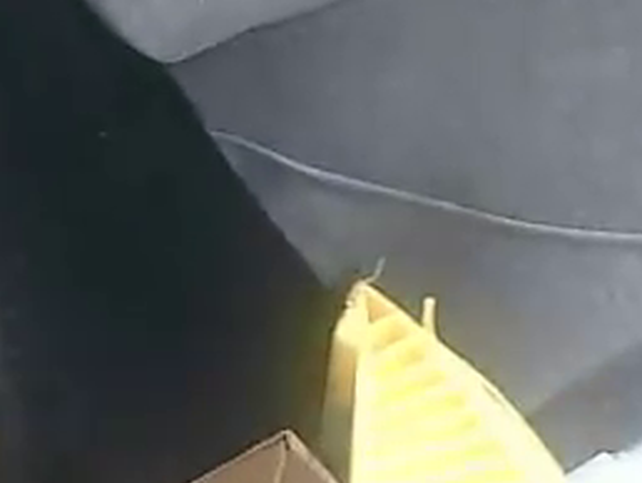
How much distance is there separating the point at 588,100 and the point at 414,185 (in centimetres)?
7.2

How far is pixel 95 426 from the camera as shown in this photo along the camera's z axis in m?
0.315

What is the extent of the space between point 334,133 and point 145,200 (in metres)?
0.093

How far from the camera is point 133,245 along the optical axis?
0.380 m

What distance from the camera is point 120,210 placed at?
385 millimetres

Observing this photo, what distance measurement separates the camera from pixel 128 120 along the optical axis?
42.2 cm

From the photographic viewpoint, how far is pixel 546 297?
18.27 inches

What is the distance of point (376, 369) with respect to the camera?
0.414 feet

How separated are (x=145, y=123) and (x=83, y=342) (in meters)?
0.127

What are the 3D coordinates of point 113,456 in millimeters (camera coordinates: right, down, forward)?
(-58, 60, 316)

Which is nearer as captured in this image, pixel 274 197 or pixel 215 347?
pixel 215 347

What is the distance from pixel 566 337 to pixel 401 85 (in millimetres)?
121

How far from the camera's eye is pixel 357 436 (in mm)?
115

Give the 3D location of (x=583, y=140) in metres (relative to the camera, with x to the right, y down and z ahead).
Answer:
(0.094, -0.037, 0.433)

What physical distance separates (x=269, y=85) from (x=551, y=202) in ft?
0.378

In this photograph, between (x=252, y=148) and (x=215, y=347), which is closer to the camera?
(x=215, y=347)

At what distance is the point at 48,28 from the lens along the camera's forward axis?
0.406m

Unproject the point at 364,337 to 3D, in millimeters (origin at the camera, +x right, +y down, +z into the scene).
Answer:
(5, 11, 132)

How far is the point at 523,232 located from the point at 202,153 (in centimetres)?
12.8

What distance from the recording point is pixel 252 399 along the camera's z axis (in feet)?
1.297
